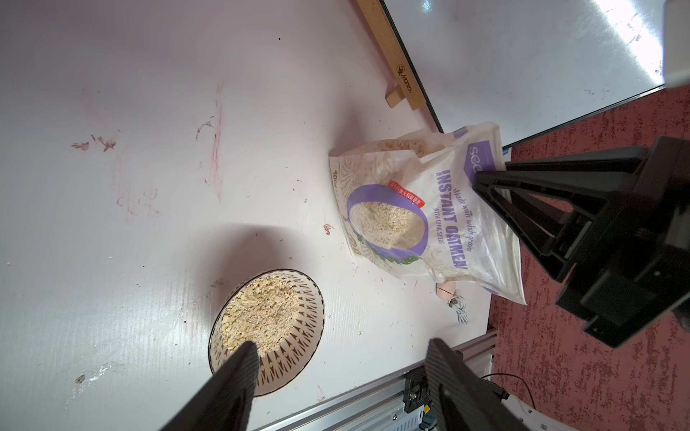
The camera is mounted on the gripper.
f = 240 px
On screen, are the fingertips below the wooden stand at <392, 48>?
Yes.

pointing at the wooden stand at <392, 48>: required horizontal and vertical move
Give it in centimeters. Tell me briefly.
Approximately 6.3cm to the right and 12.5cm up.

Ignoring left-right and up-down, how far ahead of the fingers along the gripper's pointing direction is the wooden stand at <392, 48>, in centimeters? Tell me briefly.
Looks like 29.8cm.

